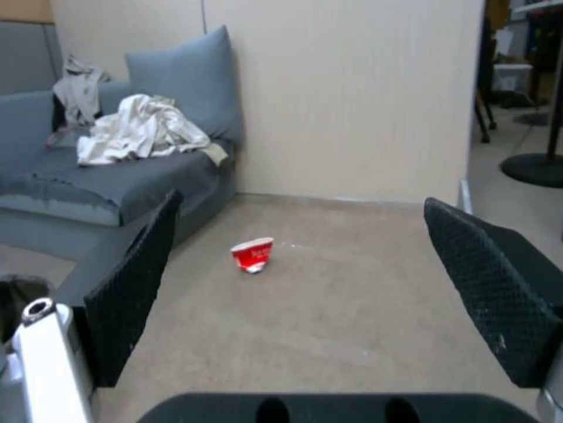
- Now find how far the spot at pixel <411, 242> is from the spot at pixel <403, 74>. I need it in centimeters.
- 54.9 cm.
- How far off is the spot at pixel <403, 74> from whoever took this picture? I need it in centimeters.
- 122.7 cm.
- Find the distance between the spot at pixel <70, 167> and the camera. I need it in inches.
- 51.1 in.
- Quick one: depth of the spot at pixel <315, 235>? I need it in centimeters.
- 122.3 cm.
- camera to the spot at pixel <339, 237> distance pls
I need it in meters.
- 1.190 m.
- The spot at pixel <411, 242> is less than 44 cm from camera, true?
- No.
